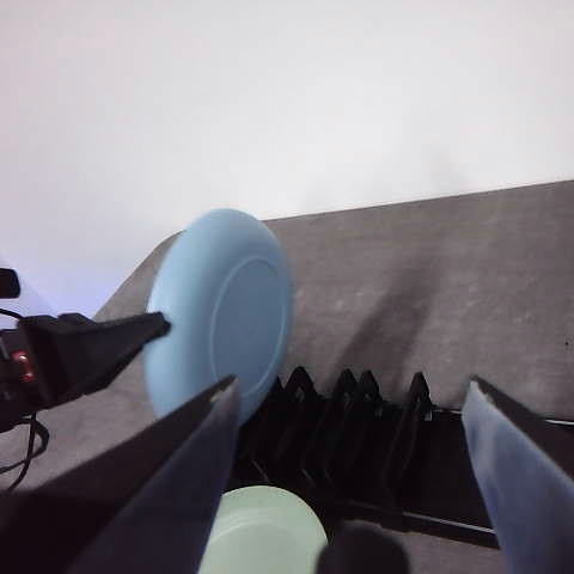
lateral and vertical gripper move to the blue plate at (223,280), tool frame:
Left: 10.2 cm; down: 7.7 cm.
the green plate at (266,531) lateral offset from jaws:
Left: 8.2 cm.
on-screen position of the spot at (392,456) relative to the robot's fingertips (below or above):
Below.
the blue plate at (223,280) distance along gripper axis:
28.1 cm.
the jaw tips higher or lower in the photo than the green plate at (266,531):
Higher.
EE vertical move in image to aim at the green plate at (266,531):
Down.
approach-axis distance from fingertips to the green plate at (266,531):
27.7 cm.
